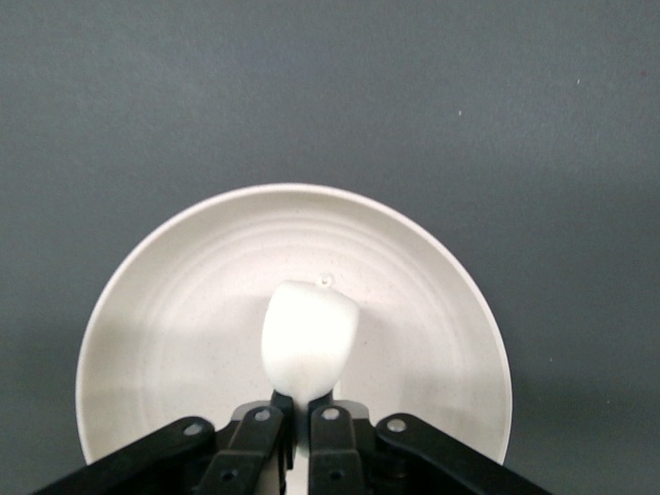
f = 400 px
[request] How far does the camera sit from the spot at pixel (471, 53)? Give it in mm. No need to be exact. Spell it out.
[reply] One hundred ninety-five millimetres.
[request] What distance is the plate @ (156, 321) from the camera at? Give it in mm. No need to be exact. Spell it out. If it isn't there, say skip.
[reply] One hundred ninety-eight millimetres.
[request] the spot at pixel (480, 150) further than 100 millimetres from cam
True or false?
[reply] True.
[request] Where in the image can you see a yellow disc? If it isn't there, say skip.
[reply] skip
